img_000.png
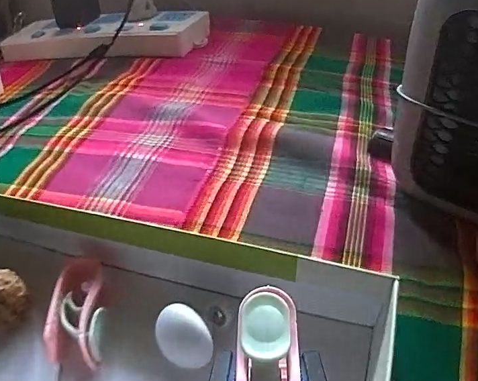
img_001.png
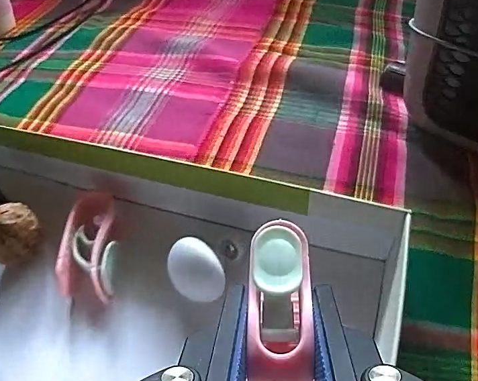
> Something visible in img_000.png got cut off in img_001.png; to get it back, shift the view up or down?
Up
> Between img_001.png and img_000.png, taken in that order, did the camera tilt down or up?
Up
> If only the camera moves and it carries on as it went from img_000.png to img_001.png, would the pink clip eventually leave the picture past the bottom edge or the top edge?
The top edge
